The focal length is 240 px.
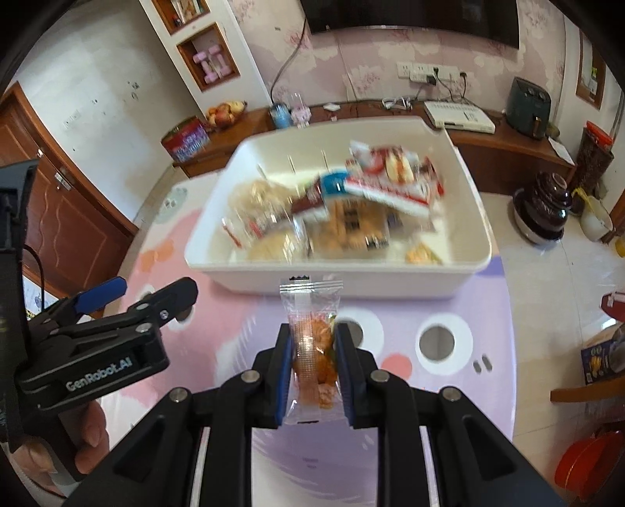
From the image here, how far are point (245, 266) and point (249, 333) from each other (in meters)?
0.104

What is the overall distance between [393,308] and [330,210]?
135 millimetres

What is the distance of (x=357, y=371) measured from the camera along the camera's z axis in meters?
0.078

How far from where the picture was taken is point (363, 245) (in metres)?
0.246

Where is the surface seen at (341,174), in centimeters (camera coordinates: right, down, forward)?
(3.9, -12.8, 30.7)

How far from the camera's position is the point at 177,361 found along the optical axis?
0.285m

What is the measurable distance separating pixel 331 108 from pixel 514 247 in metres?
1.211

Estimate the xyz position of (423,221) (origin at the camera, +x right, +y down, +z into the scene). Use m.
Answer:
(0.135, -0.058, 0.267)

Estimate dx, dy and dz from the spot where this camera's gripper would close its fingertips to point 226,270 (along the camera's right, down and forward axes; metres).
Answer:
(-0.088, -0.035, 0.101)

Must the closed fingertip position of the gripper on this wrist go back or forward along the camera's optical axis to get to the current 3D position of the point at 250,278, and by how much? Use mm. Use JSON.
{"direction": "forward", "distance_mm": 113}

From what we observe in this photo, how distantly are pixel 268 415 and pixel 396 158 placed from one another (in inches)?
9.70

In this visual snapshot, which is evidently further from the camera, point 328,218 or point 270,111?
point 270,111

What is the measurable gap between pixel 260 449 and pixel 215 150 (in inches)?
46.17

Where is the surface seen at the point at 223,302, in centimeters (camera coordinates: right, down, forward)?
(-12.4, 4.6, 31.2)

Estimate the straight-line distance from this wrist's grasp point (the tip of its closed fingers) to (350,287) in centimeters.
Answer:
11.0

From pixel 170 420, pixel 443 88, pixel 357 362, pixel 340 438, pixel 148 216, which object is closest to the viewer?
pixel 170 420

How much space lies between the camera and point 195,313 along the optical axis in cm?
31.5

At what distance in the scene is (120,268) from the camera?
1592 mm

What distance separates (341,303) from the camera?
0.878 ft

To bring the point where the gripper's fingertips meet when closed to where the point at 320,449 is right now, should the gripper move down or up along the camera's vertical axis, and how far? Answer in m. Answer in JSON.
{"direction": "down", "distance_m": 0.149}

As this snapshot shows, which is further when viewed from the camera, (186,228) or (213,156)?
(213,156)

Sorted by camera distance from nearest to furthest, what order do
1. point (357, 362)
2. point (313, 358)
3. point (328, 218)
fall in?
1. point (357, 362)
2. point (313, 358)
3. point (328, 218)

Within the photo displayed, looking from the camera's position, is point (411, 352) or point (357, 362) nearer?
point (357, 362)

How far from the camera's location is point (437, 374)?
0.202 m

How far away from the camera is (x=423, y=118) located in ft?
2.948

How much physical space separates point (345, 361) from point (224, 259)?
0.267m

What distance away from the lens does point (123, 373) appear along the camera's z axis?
0.071 m
